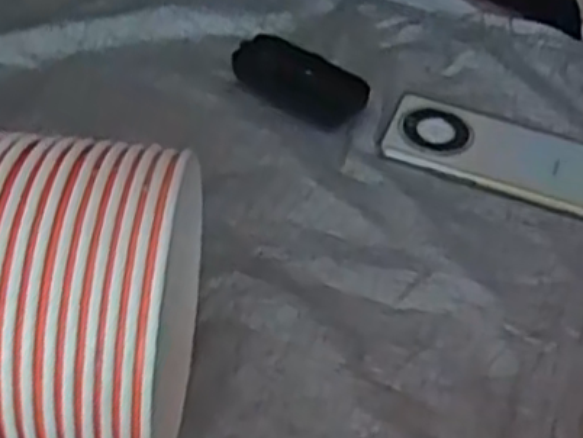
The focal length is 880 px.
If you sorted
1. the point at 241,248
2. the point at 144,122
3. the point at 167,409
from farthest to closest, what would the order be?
the point at 144,122 → the point at 241,248 → the point at 167,409

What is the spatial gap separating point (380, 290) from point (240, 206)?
0.11m

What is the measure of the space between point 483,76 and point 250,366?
335 millimetres

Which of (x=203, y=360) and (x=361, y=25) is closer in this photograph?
(x=203, y=360)

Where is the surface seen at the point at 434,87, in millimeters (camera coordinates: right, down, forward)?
(113, -104, 694)

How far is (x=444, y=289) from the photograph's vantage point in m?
0.56

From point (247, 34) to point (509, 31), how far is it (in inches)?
8.92

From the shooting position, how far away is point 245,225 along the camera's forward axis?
1.932 ft

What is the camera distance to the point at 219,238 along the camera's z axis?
0.58 m

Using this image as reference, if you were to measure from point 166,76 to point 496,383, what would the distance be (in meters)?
0.35

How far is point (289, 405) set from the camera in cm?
50.2

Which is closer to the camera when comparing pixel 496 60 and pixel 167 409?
pixel 167 409

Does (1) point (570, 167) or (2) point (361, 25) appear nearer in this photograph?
(1) point (570, 167)

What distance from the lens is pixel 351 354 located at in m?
0.53

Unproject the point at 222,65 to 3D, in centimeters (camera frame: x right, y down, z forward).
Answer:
(-5.4, -12.0, 69.2)

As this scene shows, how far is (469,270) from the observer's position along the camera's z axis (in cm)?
57.0

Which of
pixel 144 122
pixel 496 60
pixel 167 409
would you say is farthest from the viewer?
pixel 496 60

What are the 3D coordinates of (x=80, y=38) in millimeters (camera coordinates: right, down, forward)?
(-170, -146, 710)

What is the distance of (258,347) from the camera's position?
527 millimetres

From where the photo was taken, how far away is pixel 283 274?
0.56 meters

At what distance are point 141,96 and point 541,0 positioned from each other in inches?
24.03

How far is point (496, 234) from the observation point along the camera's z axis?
602 mm

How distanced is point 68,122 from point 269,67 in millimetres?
158
